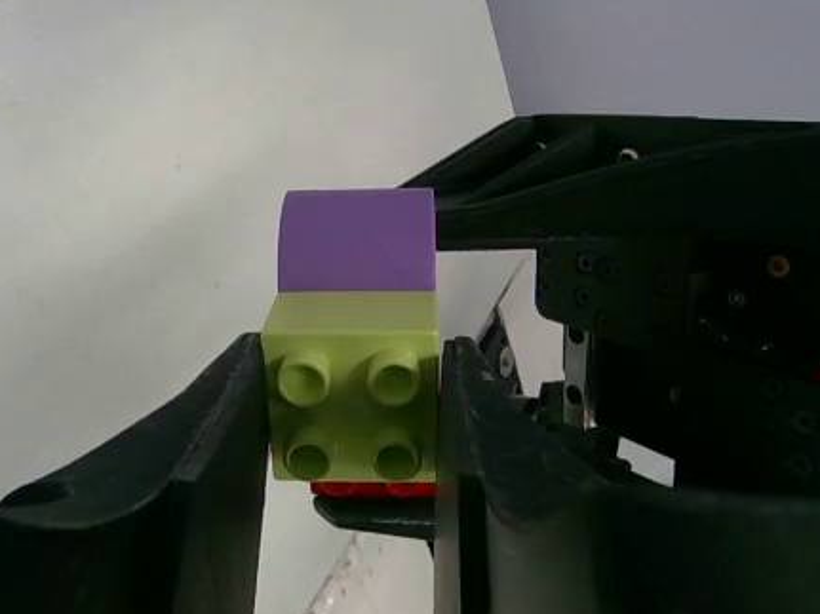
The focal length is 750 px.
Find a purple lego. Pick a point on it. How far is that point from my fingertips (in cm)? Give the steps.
Where the fingertips would meet: at (343, 355), depth: about 14.9 cm
Purple lego: at (347, 238), depth: about 14.7 cm
Ahead = object depth - fingertip depth = 14.7 - 14.9 = -0.2 cm
Right of the fingertips: about 0.1 cm
Down from the fingertips: about -2.3 cm
Total distance = sqrt(ahead^2 + right^2 + down^2) = sqrt((-0.2)^2 + 0.1^2 + (-2.3)^2) = 2.3 cm
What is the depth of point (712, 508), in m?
0.033
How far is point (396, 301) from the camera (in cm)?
14.0
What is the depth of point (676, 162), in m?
0.148
